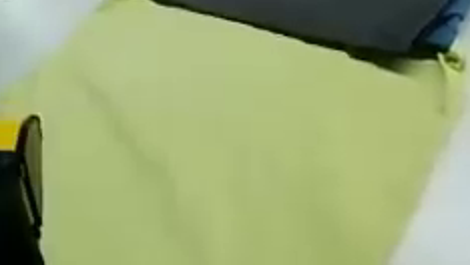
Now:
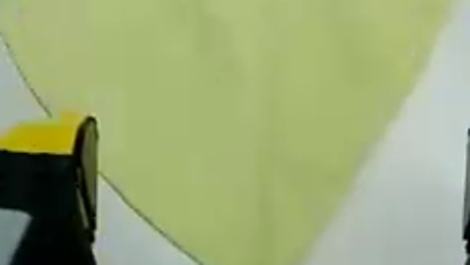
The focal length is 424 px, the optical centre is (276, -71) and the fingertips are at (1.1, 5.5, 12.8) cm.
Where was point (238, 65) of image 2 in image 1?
[205, 251]
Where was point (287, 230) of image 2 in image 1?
out of view
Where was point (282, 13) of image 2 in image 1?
[251, 191]
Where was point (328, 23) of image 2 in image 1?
[298, 205]
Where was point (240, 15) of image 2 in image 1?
[209, 190]
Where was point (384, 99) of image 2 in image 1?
out of view
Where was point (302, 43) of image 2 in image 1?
[271, 226]
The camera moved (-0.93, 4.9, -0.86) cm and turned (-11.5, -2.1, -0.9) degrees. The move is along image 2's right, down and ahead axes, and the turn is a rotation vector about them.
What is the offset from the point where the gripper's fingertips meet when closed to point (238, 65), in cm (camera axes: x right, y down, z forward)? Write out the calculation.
In image 1: (205, 251)
Lens distortion: too large to triangulate
Depth by eye ≈ 19.5 cm
Right of the camera ≈ -1.9 cm
Down from the camera ≈ 6.5 cm
Offset = (right, down, depth) - fingertips = (-1.9, 6.5, 19.5) - (1.1, 5.5, 12.8) = (-3.0, 1.0, 6.7) cm
Is that point where the fingertips would close? no
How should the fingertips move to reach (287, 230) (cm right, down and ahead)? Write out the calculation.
In image 1: out of view, so can't triangulate
Depth by eye ≈ 12.4 cm
Right of the camera ≈ 0.4 cm
Down from the camera ≈ 10.8 cm
Offset = (right, down, depth) - fingertips = (0.4, 10.8, 12.4) - (1.1, 5.5, 12.8) = (-0.7, 5.3, -0.4) cm
Is that point where the fingertips would close? no
